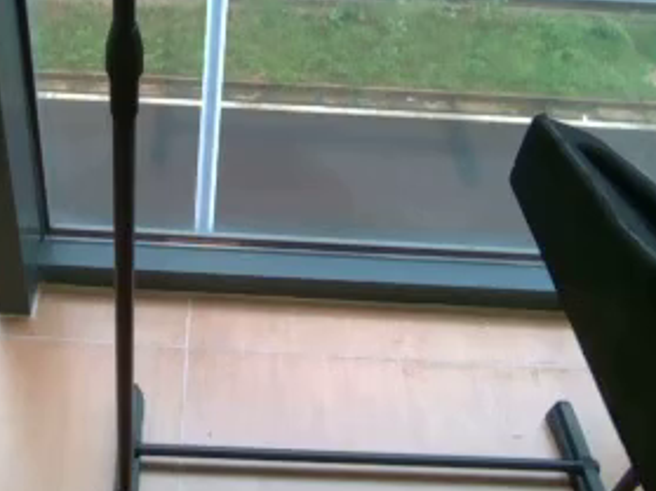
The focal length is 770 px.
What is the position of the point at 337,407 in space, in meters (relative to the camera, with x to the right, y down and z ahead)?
(0.008, 0.286, 1.427)

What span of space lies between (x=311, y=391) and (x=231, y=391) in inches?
5.72

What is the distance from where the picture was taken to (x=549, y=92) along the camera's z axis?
1.37 metres

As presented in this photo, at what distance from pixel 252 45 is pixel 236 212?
1.276 feet

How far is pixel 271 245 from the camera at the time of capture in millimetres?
1602

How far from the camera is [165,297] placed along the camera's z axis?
153.1 centimetres

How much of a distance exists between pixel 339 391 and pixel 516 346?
1.210ft

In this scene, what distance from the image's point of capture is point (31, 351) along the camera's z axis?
4.659ft

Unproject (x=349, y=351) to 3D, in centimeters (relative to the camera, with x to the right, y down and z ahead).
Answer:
(3.1, 19.8, 151.8)

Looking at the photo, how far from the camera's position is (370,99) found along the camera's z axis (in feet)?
4.49

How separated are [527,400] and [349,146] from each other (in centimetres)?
55.9

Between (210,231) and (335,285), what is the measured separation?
0.899 ft

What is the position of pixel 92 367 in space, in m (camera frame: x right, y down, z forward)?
(-0.446, 0.232, 1.424)

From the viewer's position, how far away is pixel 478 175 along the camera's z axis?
149.8 centimetres

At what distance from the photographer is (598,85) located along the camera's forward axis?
1.37 metres

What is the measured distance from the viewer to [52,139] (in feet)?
4.54

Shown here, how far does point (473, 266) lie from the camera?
1.64 meters

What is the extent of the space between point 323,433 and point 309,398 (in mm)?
71
